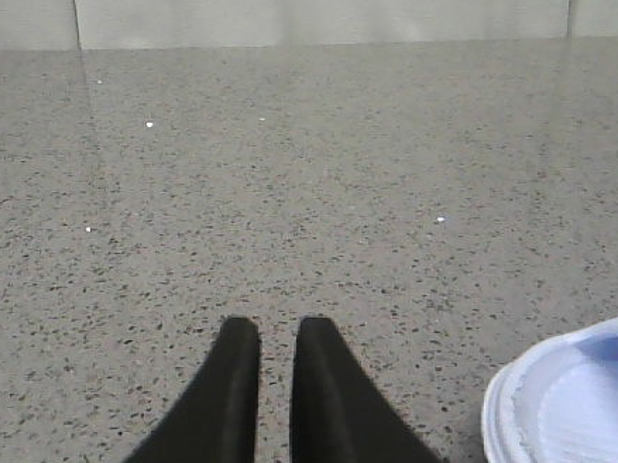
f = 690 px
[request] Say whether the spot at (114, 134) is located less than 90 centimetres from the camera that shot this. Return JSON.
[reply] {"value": true}
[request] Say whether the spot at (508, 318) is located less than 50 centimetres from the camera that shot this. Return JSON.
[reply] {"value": true}
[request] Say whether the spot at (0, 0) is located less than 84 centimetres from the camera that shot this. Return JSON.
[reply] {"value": true}
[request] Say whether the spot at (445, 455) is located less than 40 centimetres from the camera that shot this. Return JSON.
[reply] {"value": true}
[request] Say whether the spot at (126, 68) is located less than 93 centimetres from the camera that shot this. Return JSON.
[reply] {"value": true}
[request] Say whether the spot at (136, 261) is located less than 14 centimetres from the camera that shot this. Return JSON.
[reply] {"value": false}
